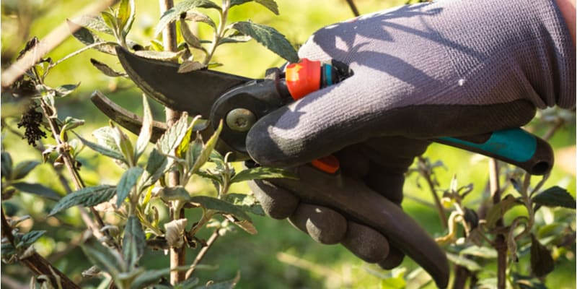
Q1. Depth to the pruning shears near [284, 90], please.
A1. 531mm.

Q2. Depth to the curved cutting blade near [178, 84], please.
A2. 532mm.

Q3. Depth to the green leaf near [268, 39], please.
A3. 503mm.

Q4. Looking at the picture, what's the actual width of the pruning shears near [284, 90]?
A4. 50mm.

